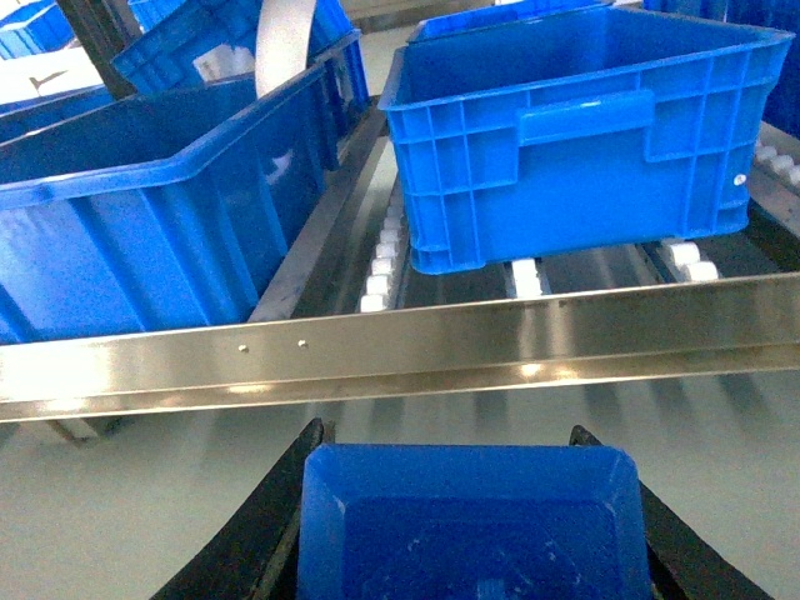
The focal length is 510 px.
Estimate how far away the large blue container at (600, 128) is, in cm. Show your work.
True span ≈ 29.8 cm
Endpoints: (396, 157), (763, 106)
Apparent span = sqrt((763 - 396)^2 + (157 - 106)^2) = 371 px
Distance from the camera = focal length * true span / apparent span = 510 * 29.8 / 371 = 41.0 cm
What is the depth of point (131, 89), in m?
1.06
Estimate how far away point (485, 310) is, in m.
0.41
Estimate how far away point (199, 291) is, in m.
0.44
